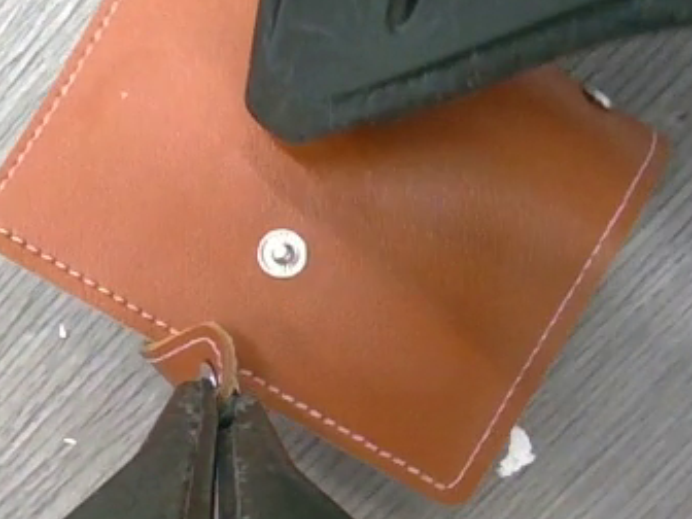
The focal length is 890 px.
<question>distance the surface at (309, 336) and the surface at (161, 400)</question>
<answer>1.7 inches.</answer>
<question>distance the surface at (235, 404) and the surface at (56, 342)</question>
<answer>2.5 inches.</answer>
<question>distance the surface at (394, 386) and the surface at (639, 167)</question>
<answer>2.3 inches.</answer>
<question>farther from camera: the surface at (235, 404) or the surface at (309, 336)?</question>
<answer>The surface at (309, 336).</answer>
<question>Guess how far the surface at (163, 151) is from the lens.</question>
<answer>6.1 inches.</answer>
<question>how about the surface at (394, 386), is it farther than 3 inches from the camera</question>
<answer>Yep.</answer>
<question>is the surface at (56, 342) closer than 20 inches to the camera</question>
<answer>Yep.</answer>
